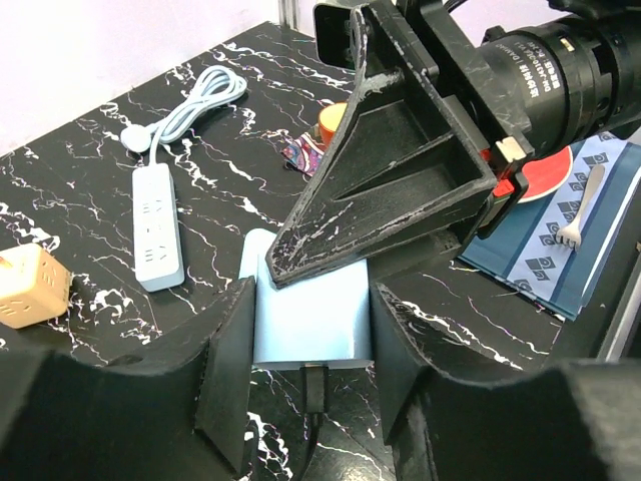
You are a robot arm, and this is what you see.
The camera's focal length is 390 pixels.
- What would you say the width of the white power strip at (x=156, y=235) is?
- About 4.9 cm
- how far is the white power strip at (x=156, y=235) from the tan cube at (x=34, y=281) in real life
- About 11.7 cm
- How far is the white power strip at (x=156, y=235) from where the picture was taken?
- About 42.3 cm
